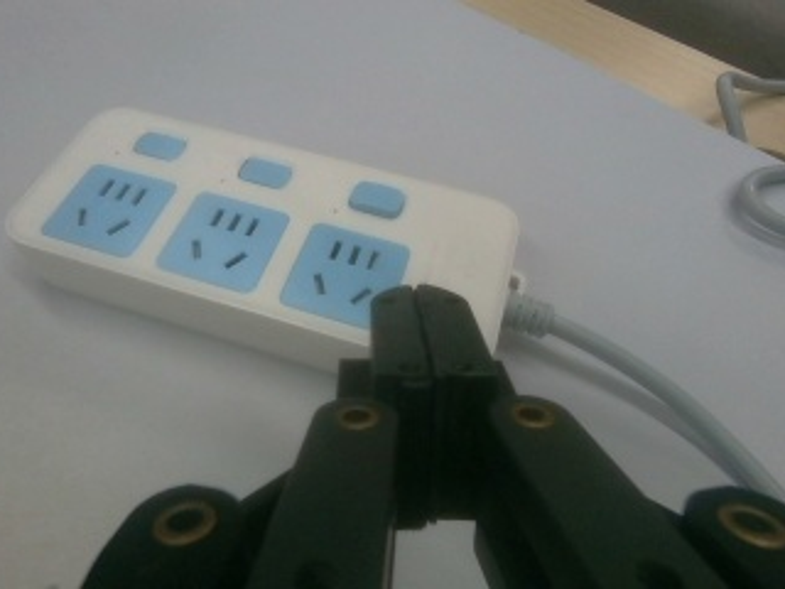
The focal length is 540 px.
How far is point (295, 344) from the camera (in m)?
0.172
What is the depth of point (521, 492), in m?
0.062
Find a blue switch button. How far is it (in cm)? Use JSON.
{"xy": [376, 200], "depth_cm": 18.5}
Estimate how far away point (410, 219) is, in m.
0.184
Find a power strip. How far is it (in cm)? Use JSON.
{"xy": [224, 231], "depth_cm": 17.7}
